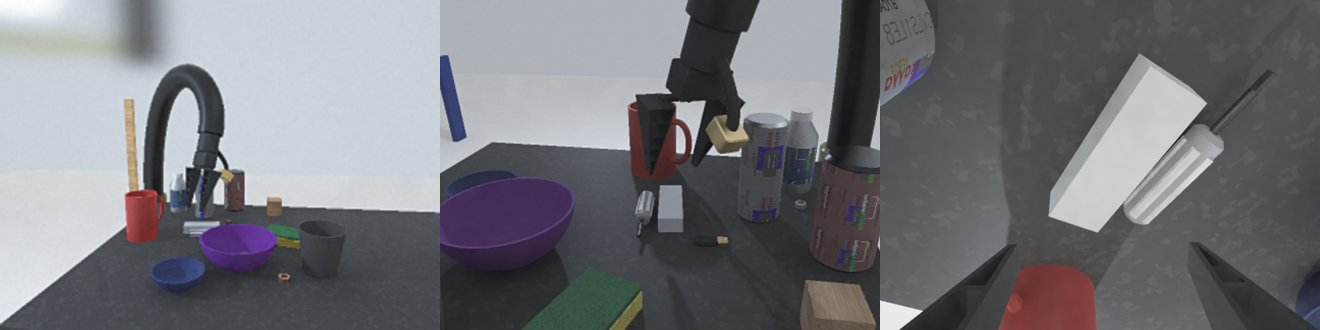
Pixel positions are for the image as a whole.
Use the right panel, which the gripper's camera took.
the depth at the block seen at (1123, 144), in centimeters? A rough figure will do. Leave out the unit. Answer: 12
depth of the screwdriver seen at (1185, 161)
(Unit: centimeters) A rough figure will do. Leave out the unit. Answer: 13
distance camera the surface at (1112, 193)
(Unit: centimeters) A rough figure will do. Leave out the unit. Answer: 14
In terms of distance from the camera, does the surface at (1080, 180) exceed the surface at (1170, 79)? Answer: Yes
Give me the range from the camera to the surface at (1109, 94). (Unit: centimeters) A rough figure will do. Leave out the unit. Answer: 13
How far away does the surface at (1140, 155) sit from the point where this was shot, in centimeters? A rough figure will do. Leave out the unit. Answer: 13
So how far away from us is the surface at (900, 131) in this picture, in centimeters? A rough figure will do. Leave out the unit. Answer: 13
Measure how far the screwdriver seen at (1185, 161) and the block seen at (1123, 144) are from each other. (Unit: centimeters) A rough figure will do. Leave out the unit. Answer: 3
